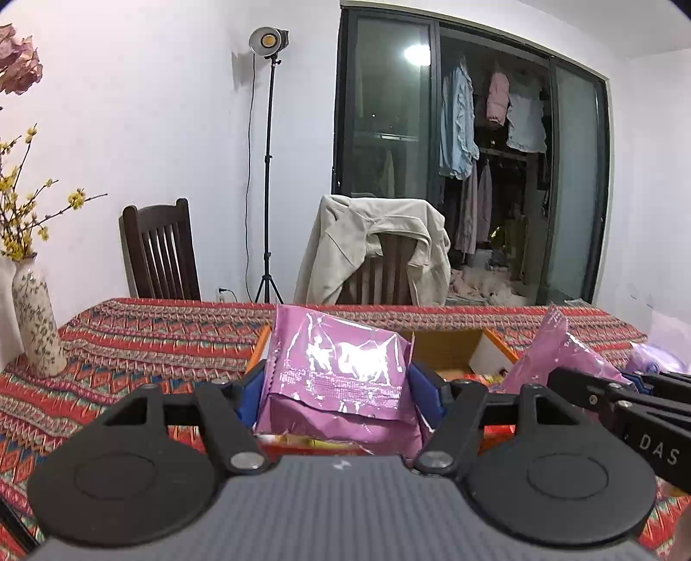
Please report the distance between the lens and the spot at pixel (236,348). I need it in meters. Roughly 0.519 m.
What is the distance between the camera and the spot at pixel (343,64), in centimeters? Close to 172.1 cm.
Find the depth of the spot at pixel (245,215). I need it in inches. Looks like 69.9 in.
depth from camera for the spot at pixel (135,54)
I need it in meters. That's 0.612 m.
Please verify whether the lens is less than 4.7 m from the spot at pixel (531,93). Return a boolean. true
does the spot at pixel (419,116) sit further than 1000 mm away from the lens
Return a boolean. true
